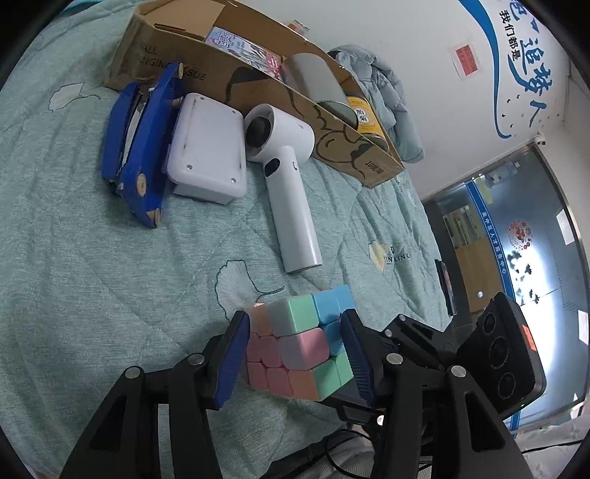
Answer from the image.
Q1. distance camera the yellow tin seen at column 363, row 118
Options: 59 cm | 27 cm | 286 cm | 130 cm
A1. 27 cm

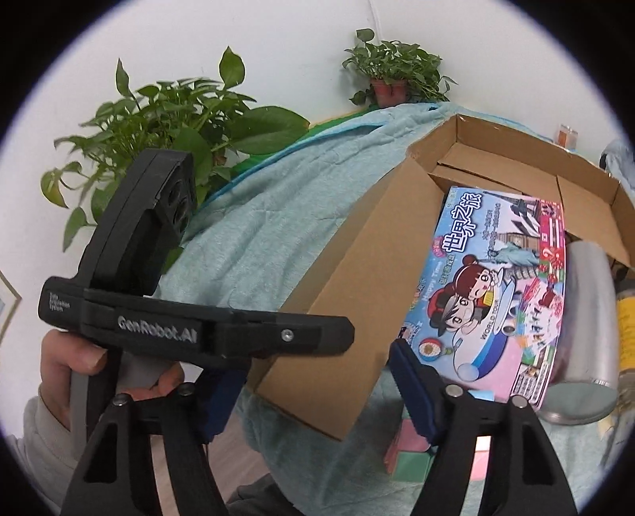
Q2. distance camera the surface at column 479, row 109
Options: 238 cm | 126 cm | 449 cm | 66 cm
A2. 66 cm

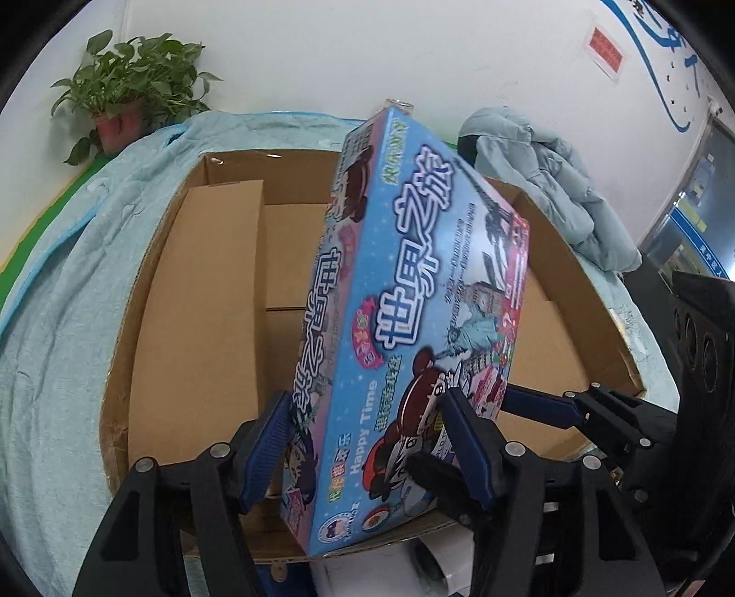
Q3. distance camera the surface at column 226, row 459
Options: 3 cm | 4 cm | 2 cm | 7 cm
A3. 7 cm

